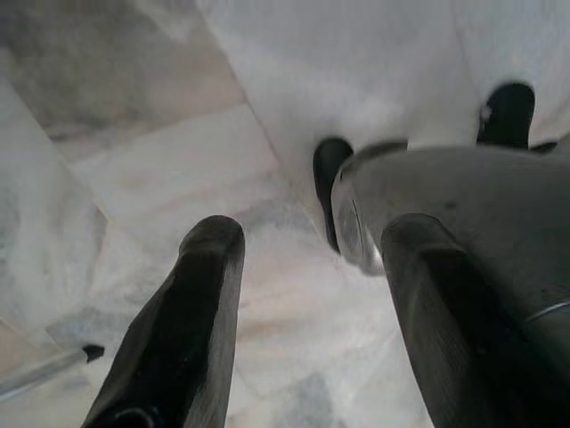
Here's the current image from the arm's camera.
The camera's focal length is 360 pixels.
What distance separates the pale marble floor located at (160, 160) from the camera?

59.5 cm.

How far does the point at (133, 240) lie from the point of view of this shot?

63.8 cm.

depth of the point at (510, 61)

54.5 cm.

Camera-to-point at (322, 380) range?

70.3 cm.

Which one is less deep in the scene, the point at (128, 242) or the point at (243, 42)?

The point at (243, 42).

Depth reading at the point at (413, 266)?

8.1 cm.

